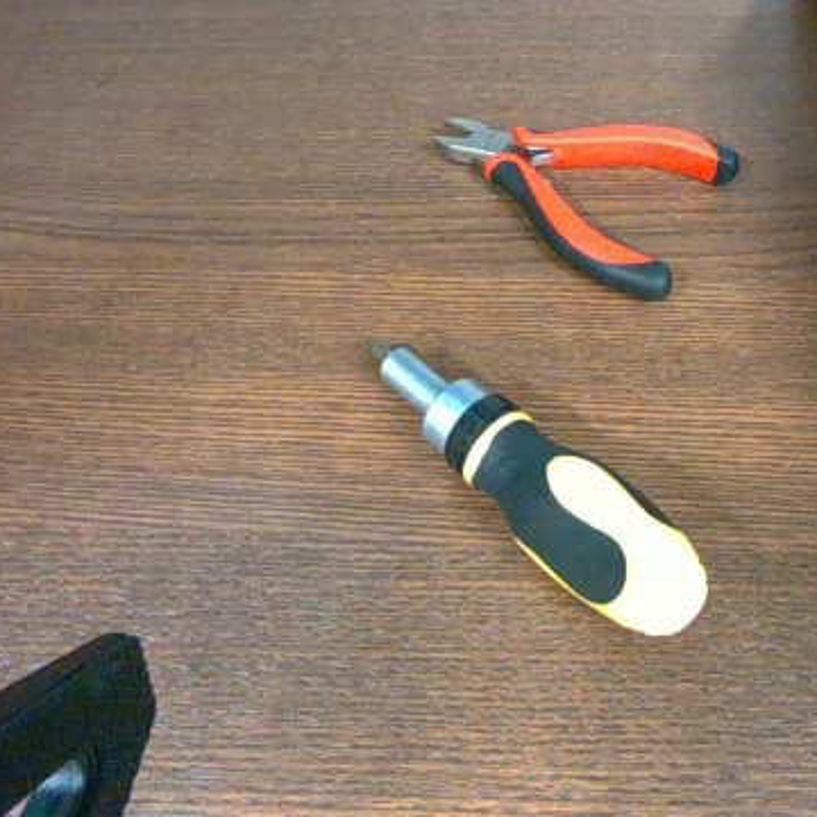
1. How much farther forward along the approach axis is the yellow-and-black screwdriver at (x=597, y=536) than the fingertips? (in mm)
71 mm more.
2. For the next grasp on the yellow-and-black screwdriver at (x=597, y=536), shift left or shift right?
Right, judging by the image.
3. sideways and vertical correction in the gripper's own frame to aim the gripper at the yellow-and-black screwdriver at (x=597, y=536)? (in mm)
Go 23 mm right and 30 mm down.
